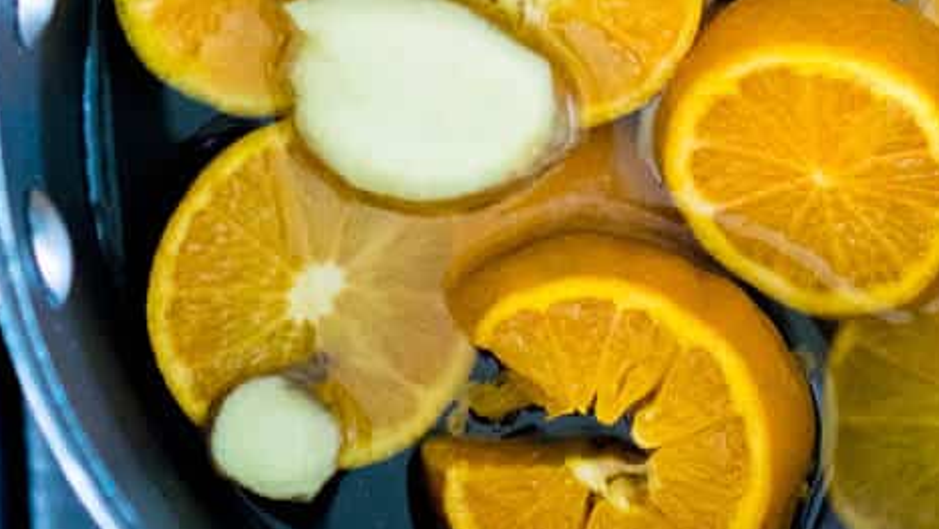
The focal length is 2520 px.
How long is the rivet on handle located at (49, 246) in actual size in mm? -> 17 millimeters.
How far would I have to move to get from the sliced orange located at (670, 461) to the rivet on handle located at (49, 246) in a straight line in mm? -> 98 millimeters.
What's the camera's distance to the sliced orange located at (670, 461) in mm? -> 379 millimeters.
